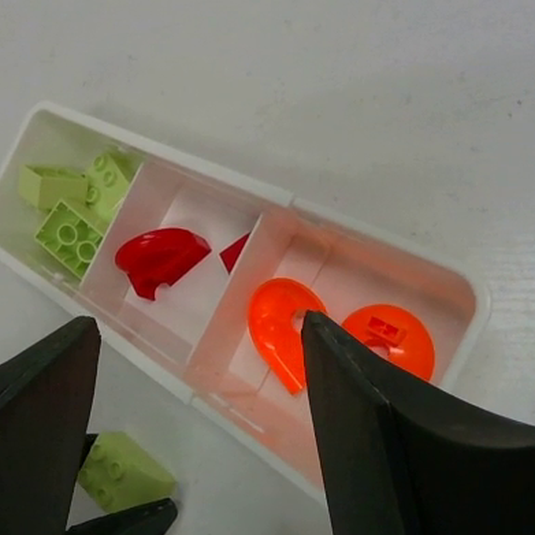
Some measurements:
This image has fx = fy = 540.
Input: Where the white tray at (312, 248) is the reference, is the green block at (121, 476) right or left of it in the photo?
Output: Left
Input: The green block at (121, 476) doesn't move. Which direction in the frame, up or down, does the white tray at (312, 248) have to travel to reach it?
Output: Down
Input: Would 8 centimetres of travel straight ahead put the fingertips short of the white tray at (312, 248)?
Output: Yep
